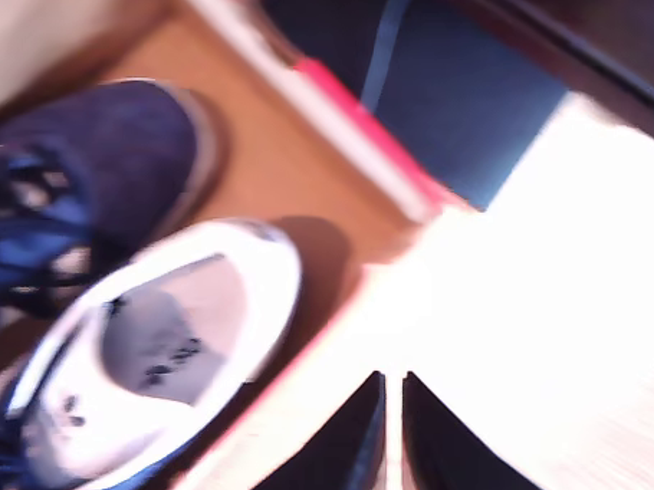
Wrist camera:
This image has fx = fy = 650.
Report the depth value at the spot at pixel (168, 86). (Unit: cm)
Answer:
Close to 35.0cm.
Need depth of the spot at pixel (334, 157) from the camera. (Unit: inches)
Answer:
14.4in, roughly.
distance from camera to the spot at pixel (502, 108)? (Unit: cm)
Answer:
That's 37.5cm.
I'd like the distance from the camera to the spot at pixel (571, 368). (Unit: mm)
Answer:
354mm from the camera.
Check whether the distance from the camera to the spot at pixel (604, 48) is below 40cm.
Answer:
Yes.
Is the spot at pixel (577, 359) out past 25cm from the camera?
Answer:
Yes.
